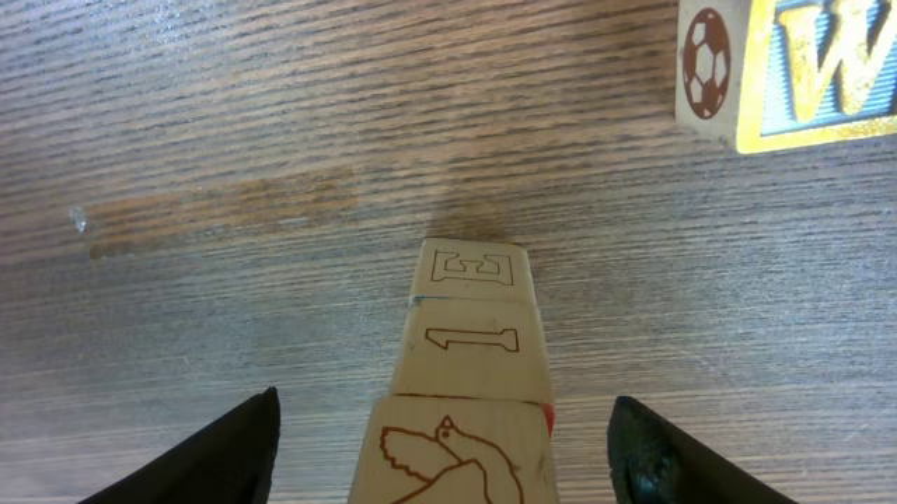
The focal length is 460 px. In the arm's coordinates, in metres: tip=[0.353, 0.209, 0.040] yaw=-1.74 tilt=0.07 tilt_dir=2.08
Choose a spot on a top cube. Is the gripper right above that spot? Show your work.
Top cube: pixel (468, 270)
Spot straight below the gripper: (454, 288)
Gap right in the image ≈ 0.004 m
Gap up in the image ≈ 0.017 m
Image right, in the arm's axes = (cos(yaw), sin(yaw)) = (cos(-1.74), sin(-1.74)) = (-0.168, -0.986)
Image up, in the arm's axes = (-sin(yaw), cos(yaw)) = (0.986, -0.168)
Move = gap right × image right + gap up × image up = 0.004 × (-0.168, -0.986) + 0.017 × (0.986, -0.168) = (0.016, -0.007) m
New position = tip + move = (0.353, 0.209) + (0.016, -0.007) = (0.369, 0.202) m
Length of the move = √(0.016² + (-0.007)²) = 0.017 m
Lined up (within 0.02 m)? 0.017 < 0.02, so yes
